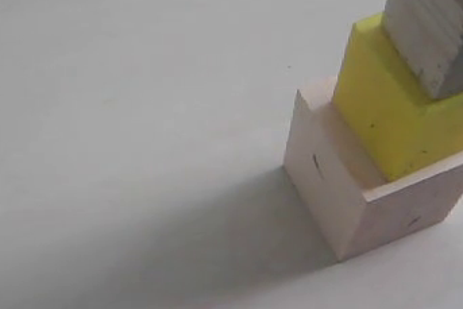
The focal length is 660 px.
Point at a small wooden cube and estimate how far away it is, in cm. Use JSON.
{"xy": [361, 211], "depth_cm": 35.7}
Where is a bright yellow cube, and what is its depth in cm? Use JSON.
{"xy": [409, 130], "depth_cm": 31.1}
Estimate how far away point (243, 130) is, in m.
0.460
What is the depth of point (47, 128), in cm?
45.5
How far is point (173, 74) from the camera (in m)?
0.480
